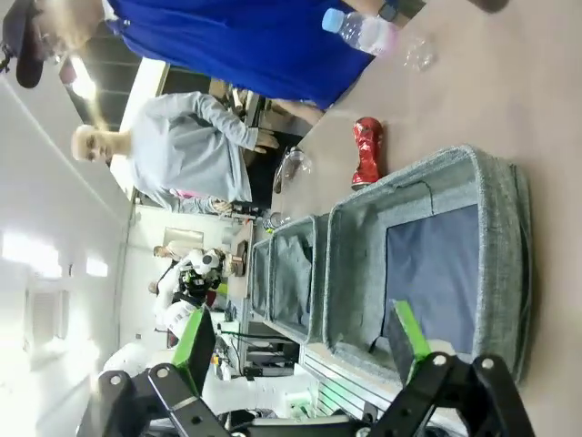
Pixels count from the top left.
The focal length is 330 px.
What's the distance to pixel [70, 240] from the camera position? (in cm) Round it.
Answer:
Around 302 cm.
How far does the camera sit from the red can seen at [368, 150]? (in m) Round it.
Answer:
0.51 m from the camera.
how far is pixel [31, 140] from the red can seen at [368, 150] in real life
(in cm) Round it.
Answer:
I'd say 277 cm.
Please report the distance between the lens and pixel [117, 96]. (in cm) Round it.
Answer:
Roughly 483 cm.
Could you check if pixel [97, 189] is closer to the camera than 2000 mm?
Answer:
No.
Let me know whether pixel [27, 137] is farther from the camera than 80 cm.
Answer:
Yes.
